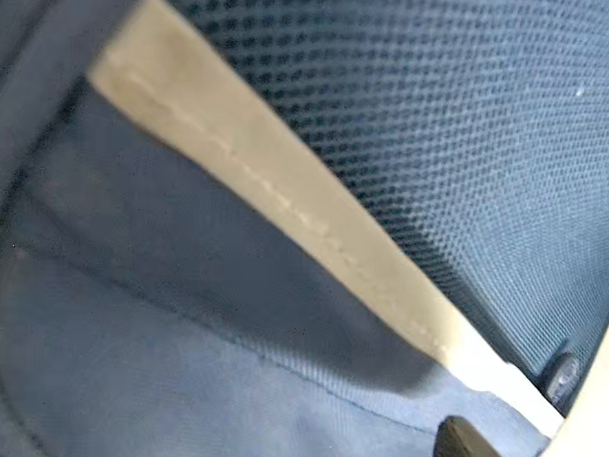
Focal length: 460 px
> Work out how far point (129, 95) is from the camera's viewpoint. [millimetres] No need to be exact. Use a full sentence.
Along the camera's viewing axis, point (129, 95) is 54 millimetres out.
> quick q: point (278, 219) under 90 millimetres from the cam? (yes/no)
Yes.
> So is point (511, 58) further from the camera than 140 millimetres, would you say? (yes/no)
No.
> Which one is closer to the lens, point (217, 166) or point (574, 197), in this image? Use a full sentence.
Between point (217, 166) and point (574, 197), the one more in the foreground is point (217, 166).
> Give the depth of point (461, 37) relative to the camera. [millimetres] No need to be exact. Use a full sentence.
Seen from the camera, point (461, 37) lies at a depth of 62 millimetres.
> Guess how far point (168, 179) is from the lens. [millimetres] No need to be exact. Use a full sentence.
The image puts point (168, 179) at a depth of 61 millimetres.
